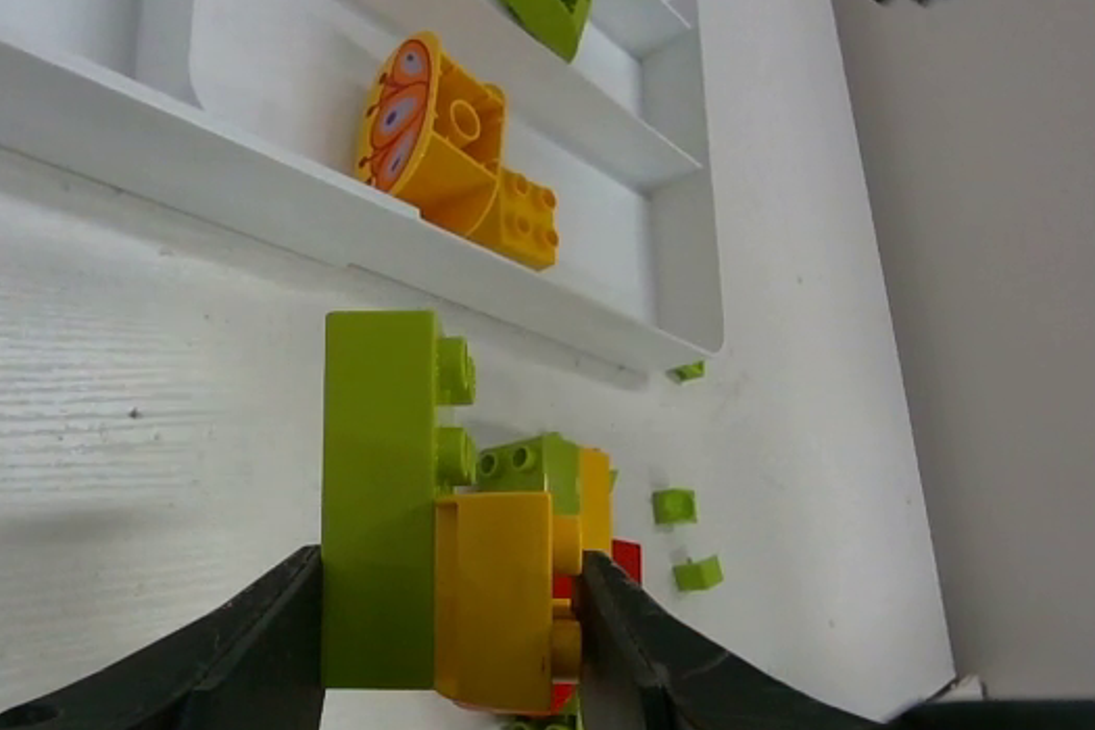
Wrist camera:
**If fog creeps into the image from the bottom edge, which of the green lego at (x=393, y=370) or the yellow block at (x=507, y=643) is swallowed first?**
the yellow block

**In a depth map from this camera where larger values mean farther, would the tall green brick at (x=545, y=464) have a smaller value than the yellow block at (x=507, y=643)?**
no

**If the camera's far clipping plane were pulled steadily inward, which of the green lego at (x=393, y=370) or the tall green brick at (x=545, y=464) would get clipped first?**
the tall green brick

